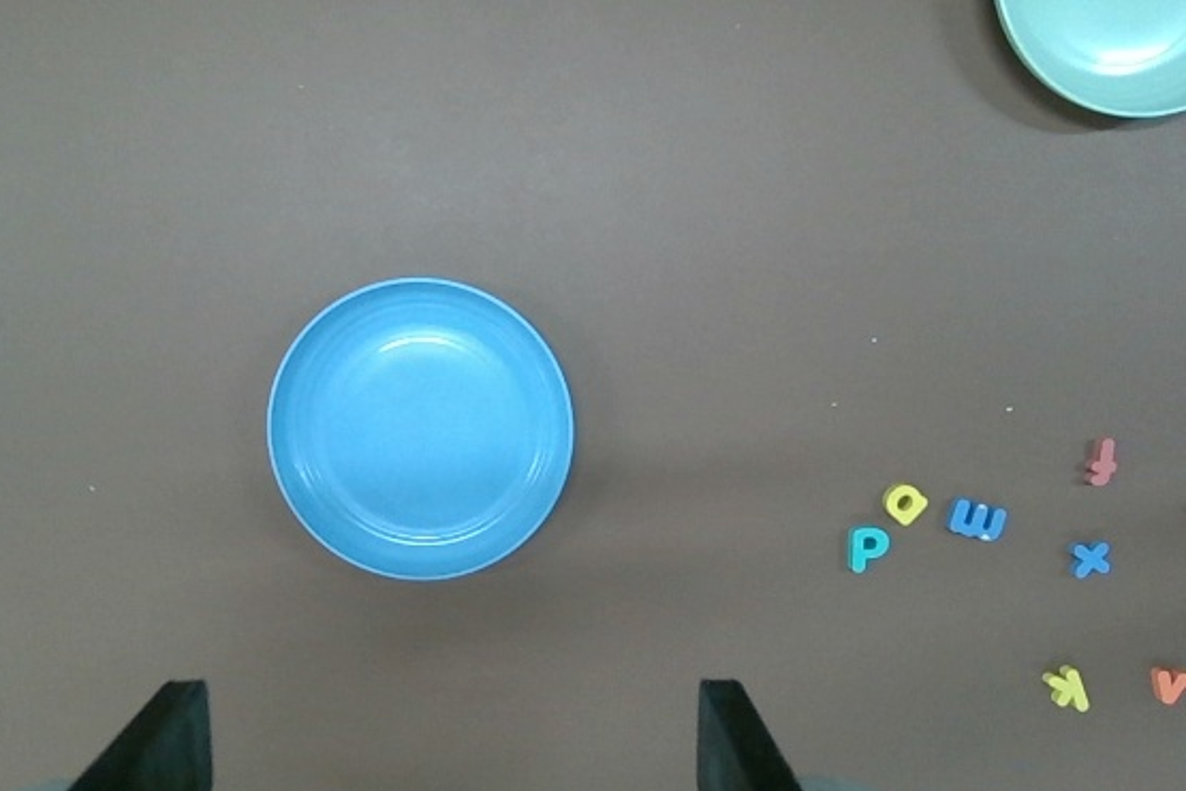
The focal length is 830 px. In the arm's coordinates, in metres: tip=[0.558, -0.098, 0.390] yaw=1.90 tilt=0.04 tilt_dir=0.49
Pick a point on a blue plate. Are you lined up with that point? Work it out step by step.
Blue plate: at (419, 398)
Going straight down, the gripper lands at: (489, 403)
Gap right in the picture ≈ -0.046 m
Gap up in the picture ≈ 0.004 m
Picture right, in the arm's axes = (cos(yaw), sin(yaw)) = (cos(1.90), sin(1.90)) = (-0.323, 0.946)
Picture up, in the arm's axes = (-sin(yaw), cos(yaw)) = (-0.946, -0.323)
Move = gap right × picture right + gap up × picture up = -0.046 × (-0.323, 0.946) + 0.004 × (-0.946, -0.323) = (0.011, -0.045) m
Target = tip + move = (0.558, -0.098) + (0.011, -0.045) = (0.569, -0.143) m
Distance to move = √(0.011² + (-0.045)²) = 0.046 m
Lined up (within 0.02 m)? 0.046 ≥ 0.02, so no
